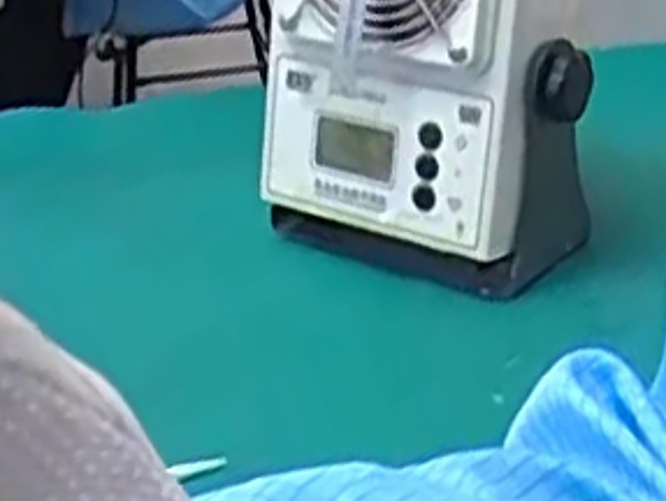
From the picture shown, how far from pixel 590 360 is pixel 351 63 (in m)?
0.36

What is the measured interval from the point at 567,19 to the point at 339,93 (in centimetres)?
12.2

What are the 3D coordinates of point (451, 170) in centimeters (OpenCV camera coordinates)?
(5.9, -4.0, 67.2)

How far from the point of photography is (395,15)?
66.4 cm

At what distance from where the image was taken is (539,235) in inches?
27.85

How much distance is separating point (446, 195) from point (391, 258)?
0.06m

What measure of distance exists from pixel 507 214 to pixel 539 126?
0.05 metres

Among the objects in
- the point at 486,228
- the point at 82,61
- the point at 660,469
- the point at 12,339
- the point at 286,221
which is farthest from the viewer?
the point at 82,61

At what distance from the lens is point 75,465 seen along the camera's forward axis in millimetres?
137

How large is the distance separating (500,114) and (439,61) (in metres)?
0.04

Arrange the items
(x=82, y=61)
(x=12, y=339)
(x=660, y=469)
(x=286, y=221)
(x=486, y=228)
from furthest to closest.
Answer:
(x=82, y=61) > (x=286, y=221) > (x=486, y=228) > (x=660, y=469) > (x=12, y=339)

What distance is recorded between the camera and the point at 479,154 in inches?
26.10

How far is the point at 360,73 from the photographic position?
678 millimetres

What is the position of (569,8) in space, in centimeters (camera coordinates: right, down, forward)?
(12.1, -12.4, 68.0)

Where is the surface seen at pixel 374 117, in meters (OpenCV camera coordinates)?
(0.022, -0.069, 0.696)

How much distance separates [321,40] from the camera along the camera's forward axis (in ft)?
2.27

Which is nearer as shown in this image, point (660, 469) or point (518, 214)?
point (660, 469)

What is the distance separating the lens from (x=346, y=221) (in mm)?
729

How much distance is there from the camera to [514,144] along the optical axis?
0.67 m

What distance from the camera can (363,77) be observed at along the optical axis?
26.78 inches

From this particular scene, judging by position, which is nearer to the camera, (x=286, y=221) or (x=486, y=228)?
(x=486, y=228)

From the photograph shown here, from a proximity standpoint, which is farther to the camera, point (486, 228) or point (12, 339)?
point (486, 228)

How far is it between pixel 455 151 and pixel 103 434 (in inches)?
21.28
